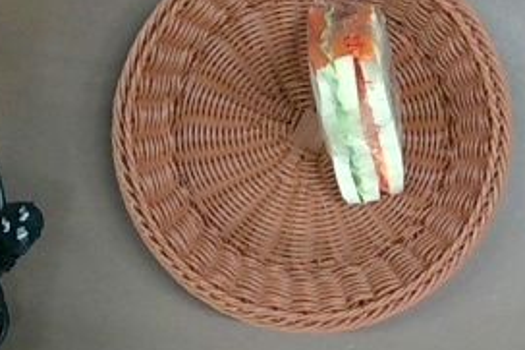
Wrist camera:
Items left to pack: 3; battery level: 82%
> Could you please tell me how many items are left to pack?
3 items
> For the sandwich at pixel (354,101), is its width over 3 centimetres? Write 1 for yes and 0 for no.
1
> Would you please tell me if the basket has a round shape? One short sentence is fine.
Yes, the basket is round.
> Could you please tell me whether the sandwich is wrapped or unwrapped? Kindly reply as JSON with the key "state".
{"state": "wrapped"}
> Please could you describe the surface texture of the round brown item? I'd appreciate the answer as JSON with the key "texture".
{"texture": "woven"}
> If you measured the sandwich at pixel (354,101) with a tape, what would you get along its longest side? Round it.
It's about 15 centimetres long.
